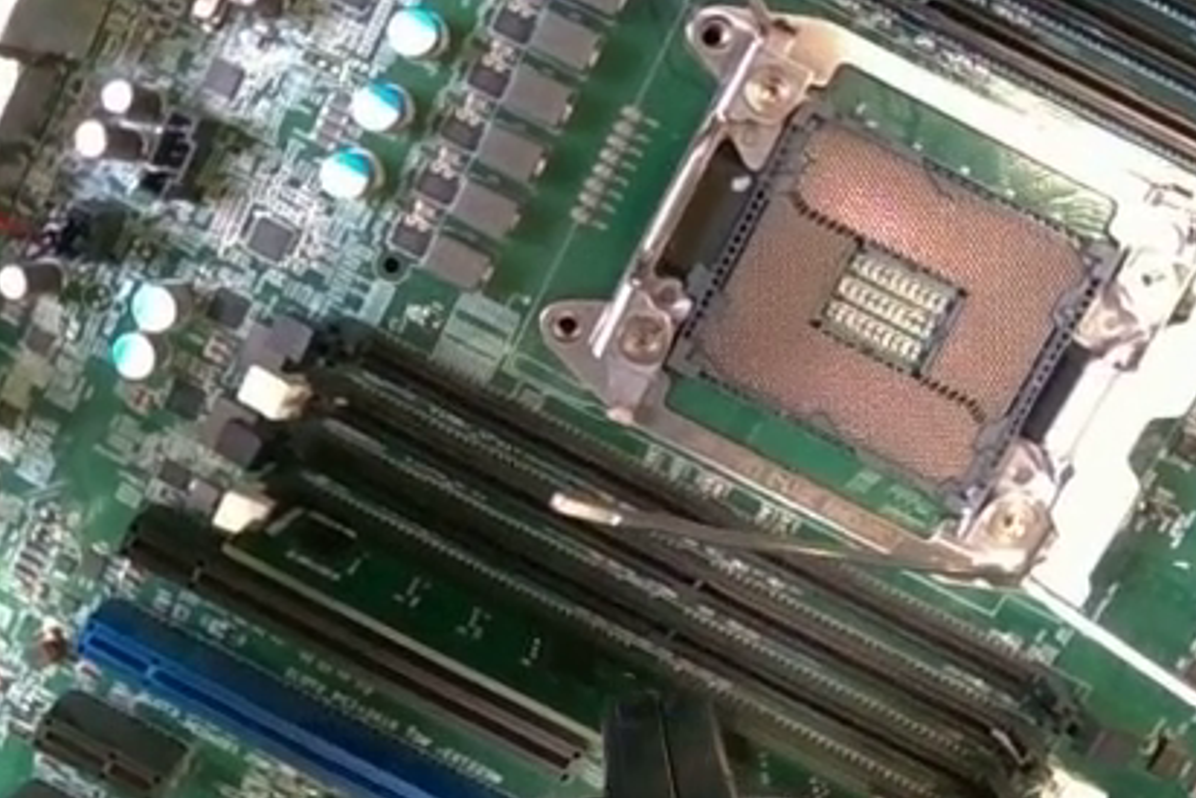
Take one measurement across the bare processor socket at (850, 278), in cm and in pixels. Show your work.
Actual span ≈ 8.7 cm
Edges: (669, 189), (1148, 425)
Apparent span = √((1148 − 669)² + (425 − 189)²) = 534 px
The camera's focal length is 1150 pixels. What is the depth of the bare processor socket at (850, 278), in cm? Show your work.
Depth = focal length × actual span / apparent span = 1150 × 8.7 / 534 = 18.7 cm
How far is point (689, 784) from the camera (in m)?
0.12
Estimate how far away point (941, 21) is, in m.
0.19
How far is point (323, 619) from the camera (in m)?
0.20
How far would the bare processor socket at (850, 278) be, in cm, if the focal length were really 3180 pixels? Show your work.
Depth = focal length × actual span / apparent span = 3180 × 8.7 / 534 = 51.8 cm
